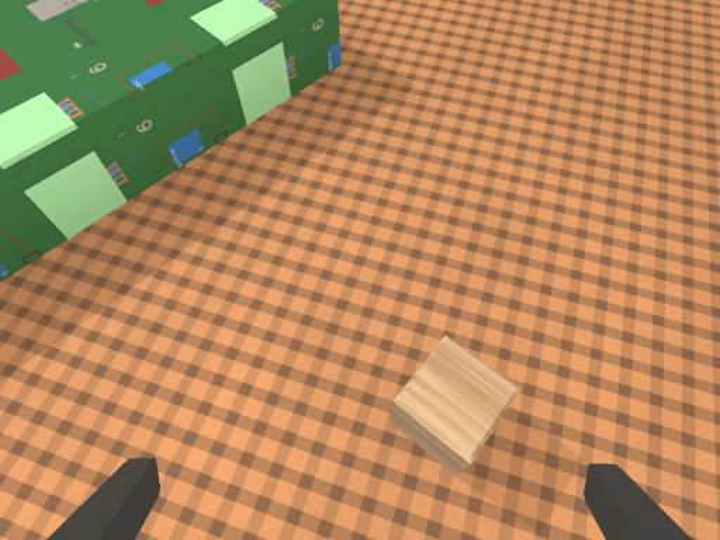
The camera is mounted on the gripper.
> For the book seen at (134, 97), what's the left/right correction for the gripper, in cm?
left 7.0
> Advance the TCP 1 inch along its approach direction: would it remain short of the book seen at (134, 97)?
yep
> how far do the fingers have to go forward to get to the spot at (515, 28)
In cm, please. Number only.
15.1
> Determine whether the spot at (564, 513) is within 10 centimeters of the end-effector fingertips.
yep
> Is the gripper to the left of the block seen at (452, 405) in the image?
yep
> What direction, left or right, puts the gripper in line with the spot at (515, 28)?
right
